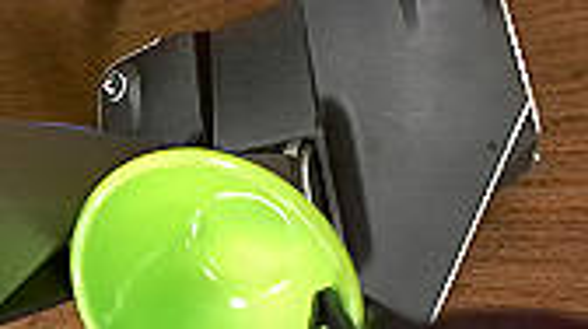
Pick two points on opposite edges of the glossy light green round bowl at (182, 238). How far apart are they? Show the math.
True size: about 9.9 cm
Edge pixels: (75, 238), (337, 238)
Size in the image = 337 - 75 = 262 px
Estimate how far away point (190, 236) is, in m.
0.159
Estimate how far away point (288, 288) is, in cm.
15.4
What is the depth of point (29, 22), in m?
1.064
